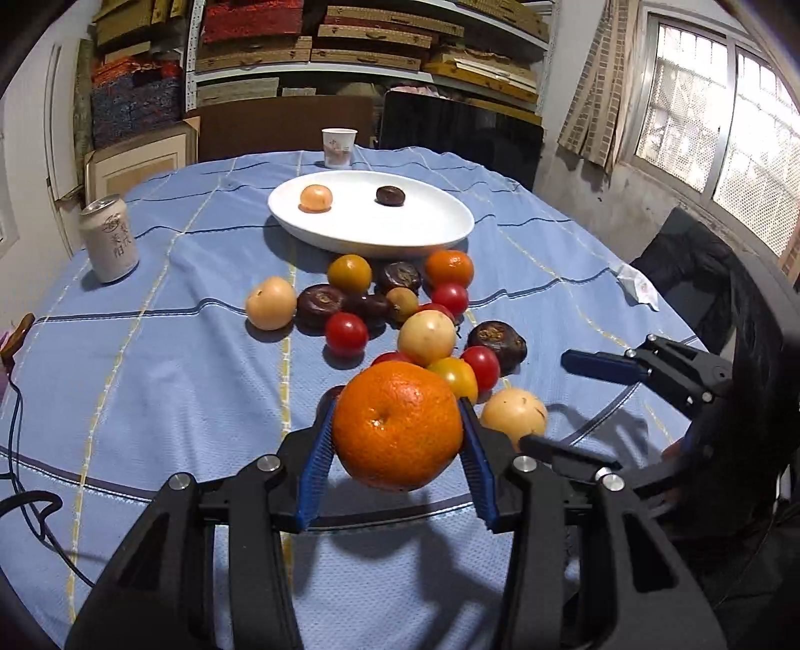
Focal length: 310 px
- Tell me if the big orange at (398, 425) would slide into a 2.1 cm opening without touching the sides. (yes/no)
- no
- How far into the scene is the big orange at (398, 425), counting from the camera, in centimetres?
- Close to 9 cm.
